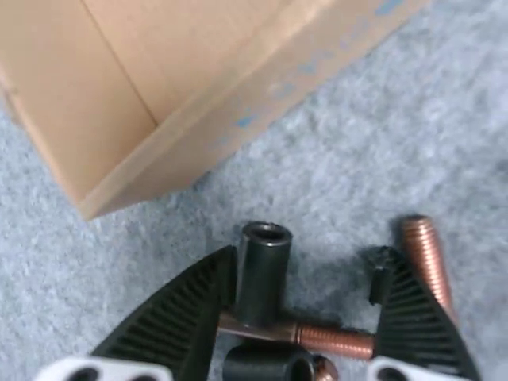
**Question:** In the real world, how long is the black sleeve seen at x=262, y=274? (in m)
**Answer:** 0.036 meters

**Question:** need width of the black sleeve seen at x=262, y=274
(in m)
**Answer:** 0.016 meters

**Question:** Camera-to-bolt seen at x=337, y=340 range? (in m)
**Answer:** 0.122 meters

